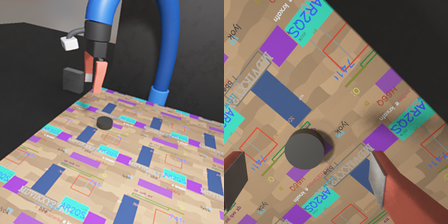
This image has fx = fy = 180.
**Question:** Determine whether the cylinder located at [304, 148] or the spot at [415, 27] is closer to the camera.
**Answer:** The cylinder located at [304, 148].

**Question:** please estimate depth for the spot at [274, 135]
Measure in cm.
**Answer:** Roughly 26.2 cm.

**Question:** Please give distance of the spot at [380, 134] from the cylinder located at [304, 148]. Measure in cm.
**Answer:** Roughly 11.1 cm.

